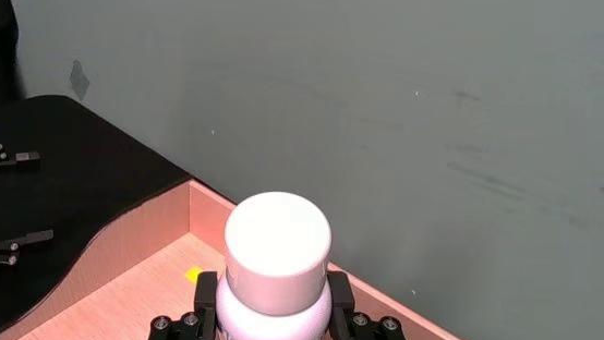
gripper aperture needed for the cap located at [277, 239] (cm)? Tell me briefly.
Around 3.0 cm across.
